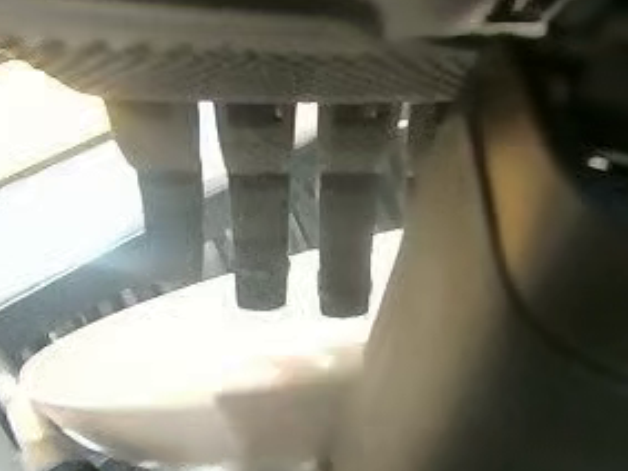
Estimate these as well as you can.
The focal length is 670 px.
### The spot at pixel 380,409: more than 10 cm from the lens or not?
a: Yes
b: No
b

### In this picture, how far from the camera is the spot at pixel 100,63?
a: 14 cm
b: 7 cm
b

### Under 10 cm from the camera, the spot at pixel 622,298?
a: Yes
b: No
a

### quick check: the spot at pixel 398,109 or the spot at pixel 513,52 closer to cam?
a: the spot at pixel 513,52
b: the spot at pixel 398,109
a

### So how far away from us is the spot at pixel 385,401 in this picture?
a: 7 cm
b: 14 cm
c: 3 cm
a

